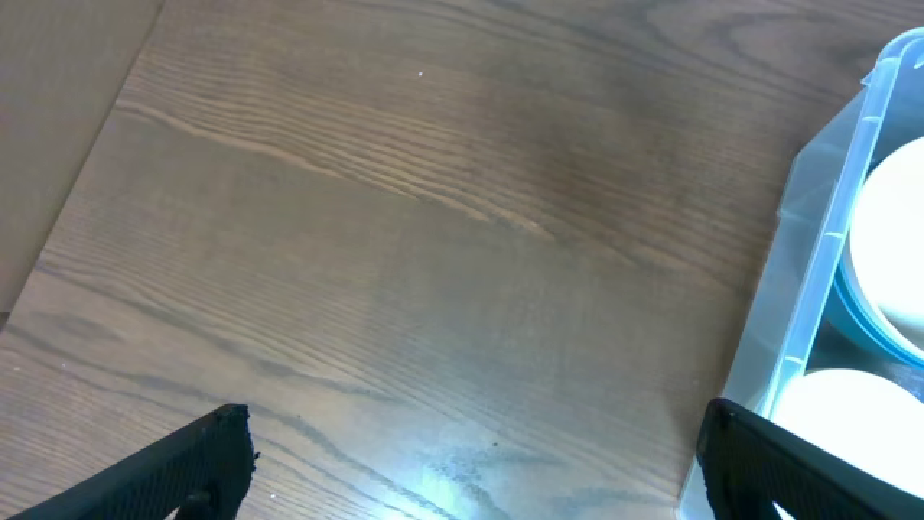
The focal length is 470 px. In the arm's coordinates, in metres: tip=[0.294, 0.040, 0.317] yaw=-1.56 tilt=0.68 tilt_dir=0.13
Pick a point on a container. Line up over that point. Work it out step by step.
Container: at (877, 109)
Spot straight below the gripper: (498, 379)
Gap right in the image: about 0.225 m
Gap up in the image: about 0.160 m
Image right, in the arm's axes = (cos(yaw), sin(yaw)) = (cos(-1.56), sin(-1.56)) = (0.011, -1.000)
Image up, in the arm's axes = (-sin(yaw), cos(yaw)) = (1.000, 0.011)
Move = gap right * image right + gap up * image up = 0.225 * (0.011, -1.000) + 0.160 * (1.000, 0.011) = (0.162, -0.223) m
Goal = tip + move = (0.294, 0.040) + (0.162, -0.223) = (0.456, -0.183) m
Distance to move = sqrt(0.162^2 + (-0.223)^2) = 0.276 m
Lined up before the move (within 0.02 m)? 0.276 >= 0.02, so no
